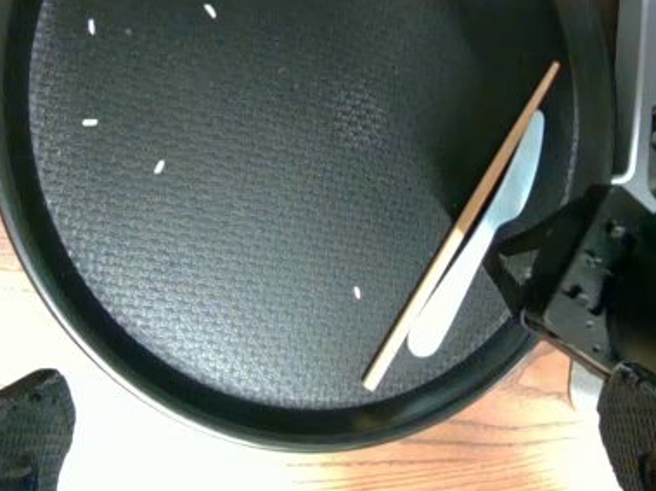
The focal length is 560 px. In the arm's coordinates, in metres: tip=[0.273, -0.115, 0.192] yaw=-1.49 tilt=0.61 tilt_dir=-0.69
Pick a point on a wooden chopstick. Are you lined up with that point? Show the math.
Wooden chopstick: pixel (469, 213)
Going straight down, the gripper lands at: (158, 253)
Gap right in the image ≈ 0.182 m
Gap up in the image ≈ 0.016 m
Image right, in the arm's axes = (cos(yaw), sin(yaw)) = (cos(-1.49), sin(-1.49)) = (0.081, -0.997)
Image up, in the arm's axes = (-sin(yaw), cos(yaw)) = (0.997, 0.081)
Move = gap right * image right + gap up * image up = 0.182 * (0.081, -0.997) + 0.016 * (0.997, 0.081) = (0.031, -0.180) m
Target = tip + move = (0.273, -0.115) + (0.031, -0.180) = (0.304, -0.295) m
Length of the move = sqrt(0.031^2 + (-0.180)^2) = 0.183 m
Lined up (within 0.02 m)? 0.183 >= 0.02, so no
